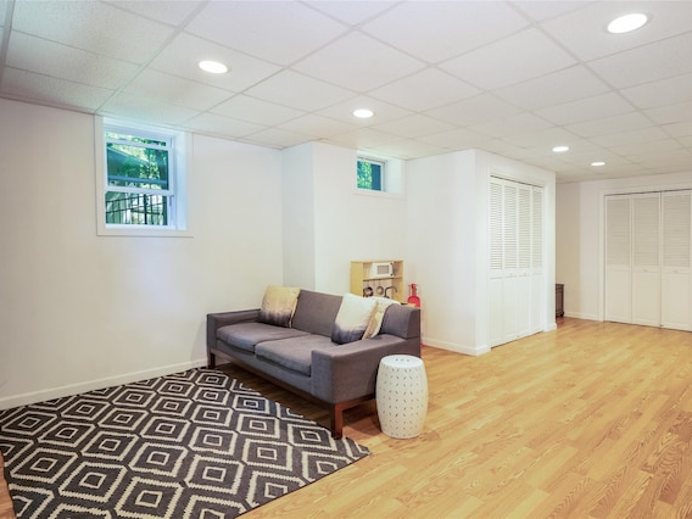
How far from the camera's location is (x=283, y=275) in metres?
5.21

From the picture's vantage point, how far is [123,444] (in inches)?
113

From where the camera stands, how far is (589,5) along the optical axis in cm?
201

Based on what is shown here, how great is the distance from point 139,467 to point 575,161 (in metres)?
5.91

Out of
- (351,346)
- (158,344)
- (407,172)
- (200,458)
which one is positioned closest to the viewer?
(200,458)

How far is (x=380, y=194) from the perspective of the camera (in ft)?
17.9

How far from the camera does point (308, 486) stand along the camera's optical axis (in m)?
2.38

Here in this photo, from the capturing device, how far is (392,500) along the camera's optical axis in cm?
226

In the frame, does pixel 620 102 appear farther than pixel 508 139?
No

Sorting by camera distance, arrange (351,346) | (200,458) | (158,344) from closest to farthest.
(200,458), (351,346), (158,344)

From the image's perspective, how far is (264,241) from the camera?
5.03 meters

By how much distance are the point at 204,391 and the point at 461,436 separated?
90.1 inches

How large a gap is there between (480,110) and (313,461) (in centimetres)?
300

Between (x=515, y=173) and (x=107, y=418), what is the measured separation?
5.31m

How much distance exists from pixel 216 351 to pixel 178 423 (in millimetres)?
1274

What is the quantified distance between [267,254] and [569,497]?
3.77 meters

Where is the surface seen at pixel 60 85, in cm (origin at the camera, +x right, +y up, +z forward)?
(-211, 128, 314)

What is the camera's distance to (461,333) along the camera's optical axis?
17.1 feet

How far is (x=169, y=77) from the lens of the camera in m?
2.94

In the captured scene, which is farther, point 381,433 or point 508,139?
point 508,139

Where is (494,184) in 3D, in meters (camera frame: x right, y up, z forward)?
(1.90, 0.96, 5.39)

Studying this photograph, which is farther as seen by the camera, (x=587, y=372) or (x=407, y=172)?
(x=407, y=172)

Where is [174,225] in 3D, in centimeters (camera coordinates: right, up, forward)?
(-181, 35, 448)
